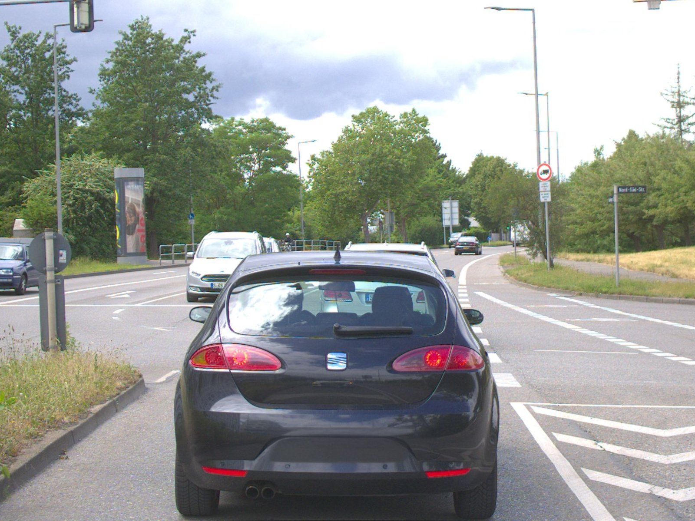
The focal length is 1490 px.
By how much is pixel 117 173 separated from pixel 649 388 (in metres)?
63.5

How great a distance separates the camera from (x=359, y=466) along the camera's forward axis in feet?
23.4

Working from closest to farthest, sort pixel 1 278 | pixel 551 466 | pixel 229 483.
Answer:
1. pixel 229 483
2. pixel 551 466
3. pixel 1 278

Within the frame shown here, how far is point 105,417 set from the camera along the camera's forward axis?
11794mm

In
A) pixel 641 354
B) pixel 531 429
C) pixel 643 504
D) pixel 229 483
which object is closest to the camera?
pixel 229 483

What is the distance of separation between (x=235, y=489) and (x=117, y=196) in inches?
2792

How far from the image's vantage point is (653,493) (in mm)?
9145

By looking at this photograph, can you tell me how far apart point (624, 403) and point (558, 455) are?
3.61 m

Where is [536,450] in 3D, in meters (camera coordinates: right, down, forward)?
(1.39, 1.39, 10.98)

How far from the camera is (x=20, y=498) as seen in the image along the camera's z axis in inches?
339

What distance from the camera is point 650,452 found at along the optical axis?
432 inches

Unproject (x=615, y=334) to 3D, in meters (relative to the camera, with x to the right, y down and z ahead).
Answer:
(4.34, 1.19, 24.10)

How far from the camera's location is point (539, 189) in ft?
163

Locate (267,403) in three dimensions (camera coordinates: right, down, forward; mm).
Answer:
(-385, 682, 7124)

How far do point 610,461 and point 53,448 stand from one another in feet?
12.7

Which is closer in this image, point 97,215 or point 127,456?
point 127,456

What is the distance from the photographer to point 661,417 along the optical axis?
13029 millimetres

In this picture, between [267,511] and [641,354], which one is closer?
[267,511]

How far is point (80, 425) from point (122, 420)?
1.32 metres

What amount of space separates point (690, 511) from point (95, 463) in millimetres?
4012

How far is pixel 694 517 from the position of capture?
8385mm

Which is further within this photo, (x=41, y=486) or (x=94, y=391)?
(x=94, y=391)

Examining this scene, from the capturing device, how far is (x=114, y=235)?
78.5 metres
